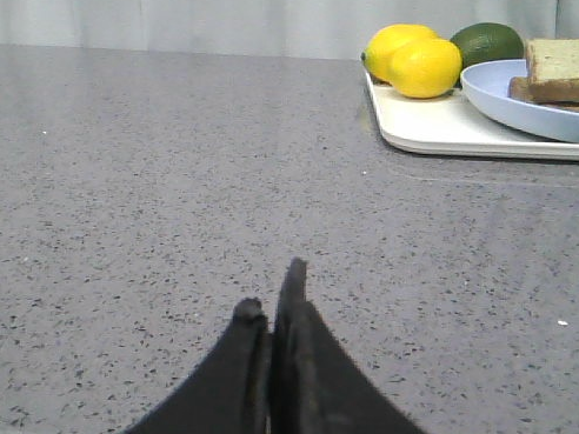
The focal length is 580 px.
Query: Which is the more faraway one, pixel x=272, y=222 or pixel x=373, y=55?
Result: pixel x=373, y=55
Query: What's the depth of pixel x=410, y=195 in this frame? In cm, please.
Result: about 37 centimetres
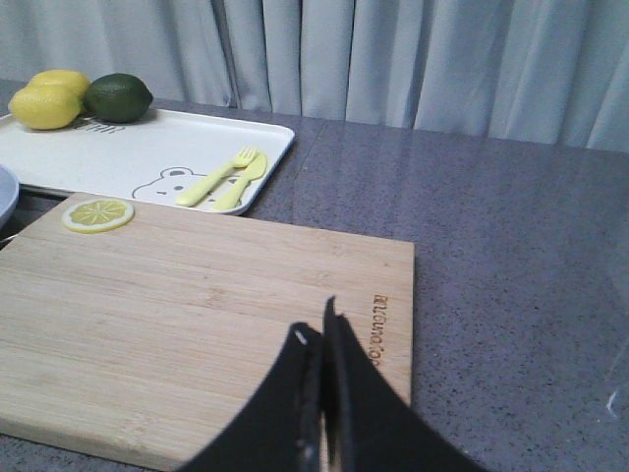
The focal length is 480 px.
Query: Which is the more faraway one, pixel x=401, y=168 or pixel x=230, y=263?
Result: pixel x=401, y=168
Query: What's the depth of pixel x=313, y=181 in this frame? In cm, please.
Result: about 57 centimetres
